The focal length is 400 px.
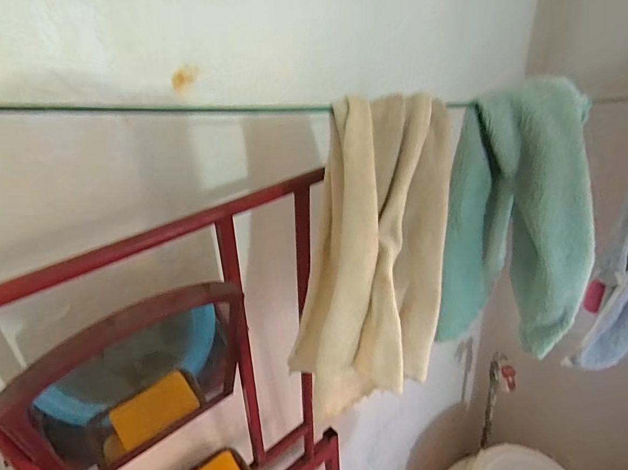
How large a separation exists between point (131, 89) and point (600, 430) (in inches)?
55.48

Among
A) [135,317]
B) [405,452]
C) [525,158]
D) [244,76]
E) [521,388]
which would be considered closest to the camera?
[135,317]

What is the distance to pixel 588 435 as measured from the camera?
3.802ft

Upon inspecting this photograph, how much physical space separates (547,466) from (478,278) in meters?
0.82

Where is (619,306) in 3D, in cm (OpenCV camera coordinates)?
(43.6, 10.2, 57.8)

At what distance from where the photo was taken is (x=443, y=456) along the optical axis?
4.531 ft

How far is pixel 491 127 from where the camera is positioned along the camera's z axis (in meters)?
0.32

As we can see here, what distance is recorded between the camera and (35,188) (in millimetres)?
340

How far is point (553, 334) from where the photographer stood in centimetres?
38.0

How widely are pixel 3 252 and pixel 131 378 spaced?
555 mm

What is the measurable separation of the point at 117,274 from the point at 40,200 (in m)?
0.10

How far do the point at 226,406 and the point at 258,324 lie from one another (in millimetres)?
131

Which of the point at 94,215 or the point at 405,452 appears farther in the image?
the point at 405,452

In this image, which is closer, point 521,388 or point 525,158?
point 525,158

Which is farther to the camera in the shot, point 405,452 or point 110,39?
point 405,452

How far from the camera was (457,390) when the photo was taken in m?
1.25

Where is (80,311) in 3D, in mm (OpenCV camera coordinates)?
(-227, 75, 394)

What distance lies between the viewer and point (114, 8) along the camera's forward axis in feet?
1.09

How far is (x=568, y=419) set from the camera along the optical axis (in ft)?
3.89

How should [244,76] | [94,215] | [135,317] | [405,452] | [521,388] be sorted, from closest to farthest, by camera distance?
[135,317] → [94,215] → [244,76] → [405,452] → [521,388]

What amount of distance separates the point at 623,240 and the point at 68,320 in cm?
67.2

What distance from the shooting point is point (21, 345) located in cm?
36.6

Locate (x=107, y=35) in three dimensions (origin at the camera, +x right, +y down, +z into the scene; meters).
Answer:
(-0.171, -0.165, 0.334)
